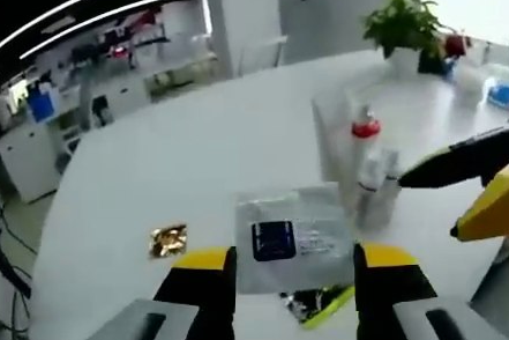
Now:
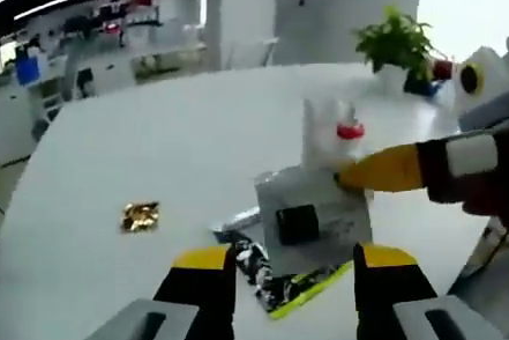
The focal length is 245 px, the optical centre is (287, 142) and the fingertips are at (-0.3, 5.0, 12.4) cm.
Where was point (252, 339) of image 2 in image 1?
out of view
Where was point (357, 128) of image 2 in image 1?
[372, 125]
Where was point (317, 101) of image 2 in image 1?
[328, 103]
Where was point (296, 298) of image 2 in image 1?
[327, 307]
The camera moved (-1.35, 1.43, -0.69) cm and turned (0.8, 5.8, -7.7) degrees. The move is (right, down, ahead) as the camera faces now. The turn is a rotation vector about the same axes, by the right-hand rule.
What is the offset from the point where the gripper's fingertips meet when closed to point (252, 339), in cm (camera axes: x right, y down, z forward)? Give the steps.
Match in image 1: out of view, so can't triangulate
Depth by eye ≈ 18.6 cm
Right of the camera ≈ -3.6 cm
Down from the camera ≈ 19.9 cm
Offset = (right, down, depth) - fingertips = (-3.6, 19.9, 18.6) - (-0.3, 5.0, 12.4) = (-3.3, 14.9, 6.2) cm
Would the fingertips close on that exact spot? no
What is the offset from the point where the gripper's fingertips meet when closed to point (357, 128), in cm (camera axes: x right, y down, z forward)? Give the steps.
Match in image 1: (372, 125)
Lens distortion: too large to triangulate
Depth by eye ≈ 32.3 cm
Right of the camera ≈ 9.5 cm
Down from the camera ≈ -1.8 cm
Offset = (right, down, depth) - fingertips = (9.5, -1.8, 32.3) - (-0.3, 5.0, 12.4) = (9.8, -6.8, 19.9) cm
Would the fingertips close on that exact spot? no
